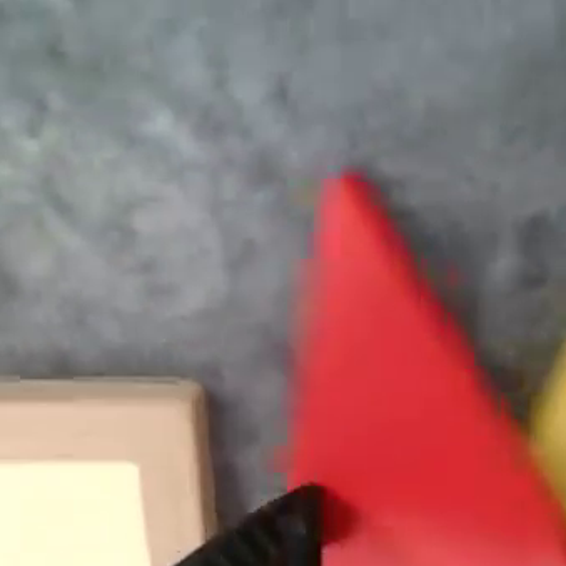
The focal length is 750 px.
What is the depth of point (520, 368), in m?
0.118
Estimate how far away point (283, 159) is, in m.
0.107
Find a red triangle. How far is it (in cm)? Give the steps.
Location: (446, 530)
Opposite edges: (290, 436), (529, 451)
Size in pixels = sqrt((529 - 290)**2 + (451 - 436)**2) = 239 px
Real size ~ 3.8 cm
Depth = focal length * real size / size in pixels = 750 * 3.8 / 239 = 11.9 cm
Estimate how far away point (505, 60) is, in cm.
10.2
